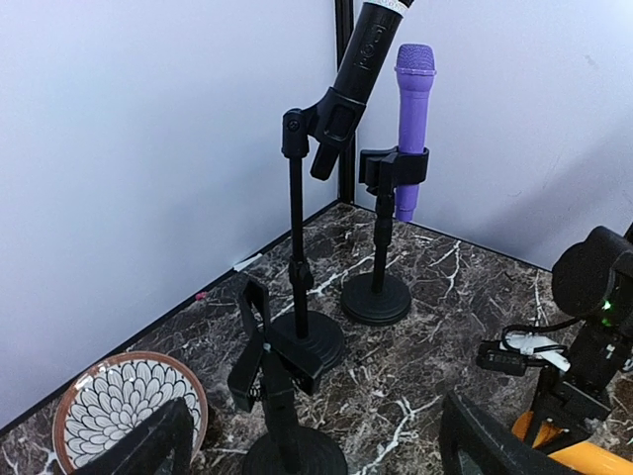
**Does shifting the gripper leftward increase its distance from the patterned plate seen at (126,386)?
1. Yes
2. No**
2

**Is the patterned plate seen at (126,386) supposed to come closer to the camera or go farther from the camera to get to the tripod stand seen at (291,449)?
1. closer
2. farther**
1

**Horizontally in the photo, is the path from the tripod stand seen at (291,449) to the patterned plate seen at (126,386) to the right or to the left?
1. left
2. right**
1

